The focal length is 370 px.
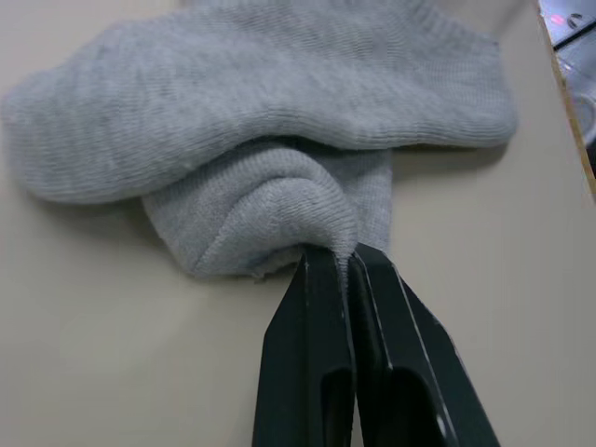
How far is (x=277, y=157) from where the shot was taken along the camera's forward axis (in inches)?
3.51

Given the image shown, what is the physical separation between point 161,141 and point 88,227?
0.112ft

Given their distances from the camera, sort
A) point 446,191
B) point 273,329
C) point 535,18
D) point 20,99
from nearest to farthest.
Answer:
point 273,329 → point 20,99 → point 446,191 → point 535,18

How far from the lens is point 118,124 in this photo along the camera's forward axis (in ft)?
0.273

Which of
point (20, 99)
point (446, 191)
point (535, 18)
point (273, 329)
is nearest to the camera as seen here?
point (273, 329)

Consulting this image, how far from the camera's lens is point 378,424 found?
0.062 meters

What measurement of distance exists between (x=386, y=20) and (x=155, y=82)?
0.322 ft

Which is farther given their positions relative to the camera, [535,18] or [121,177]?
[535,18]

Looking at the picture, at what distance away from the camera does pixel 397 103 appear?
0.125 m

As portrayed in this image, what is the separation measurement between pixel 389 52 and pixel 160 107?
92 mm

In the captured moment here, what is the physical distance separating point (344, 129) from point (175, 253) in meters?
0.058

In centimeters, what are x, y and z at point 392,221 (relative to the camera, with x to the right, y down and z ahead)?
(2.9, 0.0, 11.1)

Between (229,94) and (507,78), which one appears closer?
(229,94)

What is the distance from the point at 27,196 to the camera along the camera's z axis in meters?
0.094

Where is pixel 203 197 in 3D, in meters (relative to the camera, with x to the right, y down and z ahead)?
(-0.023, -0.006, 0.087)

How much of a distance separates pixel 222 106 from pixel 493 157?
0.105m

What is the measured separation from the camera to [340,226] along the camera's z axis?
86mm

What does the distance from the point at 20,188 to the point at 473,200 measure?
13.7 cm

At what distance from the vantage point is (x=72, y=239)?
0.094m

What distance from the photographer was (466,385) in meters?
0.057

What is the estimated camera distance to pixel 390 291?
2.72 inches

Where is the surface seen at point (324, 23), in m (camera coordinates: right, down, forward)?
(0.009, -0.067, 0.123)

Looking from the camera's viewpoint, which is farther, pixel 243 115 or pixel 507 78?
pixel 507 78
